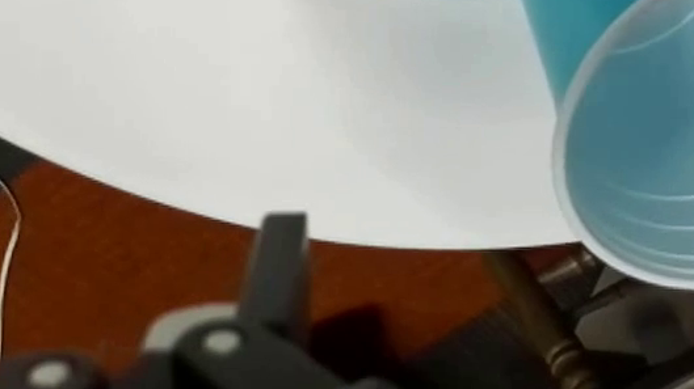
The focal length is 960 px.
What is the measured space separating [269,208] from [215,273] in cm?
102.1

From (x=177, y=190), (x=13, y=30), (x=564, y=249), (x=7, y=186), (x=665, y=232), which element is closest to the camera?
(x=665, y=232)

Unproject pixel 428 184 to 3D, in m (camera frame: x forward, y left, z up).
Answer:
(0.363, -0.031, 0.004)

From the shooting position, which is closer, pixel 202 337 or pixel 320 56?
pixel 202 337

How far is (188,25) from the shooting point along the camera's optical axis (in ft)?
1.029

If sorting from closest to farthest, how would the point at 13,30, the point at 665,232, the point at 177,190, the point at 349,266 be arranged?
1. the point at 665,232
2. the point at 13,30
3. the point at 177,190
4. the point at 349,266

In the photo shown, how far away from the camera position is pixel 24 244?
130.9 cm

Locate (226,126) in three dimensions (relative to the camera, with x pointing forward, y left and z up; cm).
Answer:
(33.9, 4.2, 2.4)

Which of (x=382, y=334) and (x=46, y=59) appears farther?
(x=382, y=334)

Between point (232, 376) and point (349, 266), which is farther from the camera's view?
point (349, 266)

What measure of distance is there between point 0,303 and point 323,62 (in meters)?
1.159

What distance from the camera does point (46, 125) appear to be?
0.332 m

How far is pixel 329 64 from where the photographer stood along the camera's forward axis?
32.7cm

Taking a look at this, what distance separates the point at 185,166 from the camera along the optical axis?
34.8 cm

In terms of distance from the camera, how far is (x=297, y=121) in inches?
13.40

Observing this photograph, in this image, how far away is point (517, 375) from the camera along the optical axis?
1.535 m

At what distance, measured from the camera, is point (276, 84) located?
330 mm

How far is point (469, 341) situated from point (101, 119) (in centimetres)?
120.8

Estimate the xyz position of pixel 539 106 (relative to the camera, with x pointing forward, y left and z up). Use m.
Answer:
(0.347, -0.070, 0.032)

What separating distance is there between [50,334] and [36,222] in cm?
21.1

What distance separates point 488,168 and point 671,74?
9.3 centimetres

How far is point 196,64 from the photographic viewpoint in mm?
323

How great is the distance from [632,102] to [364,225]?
136 mm
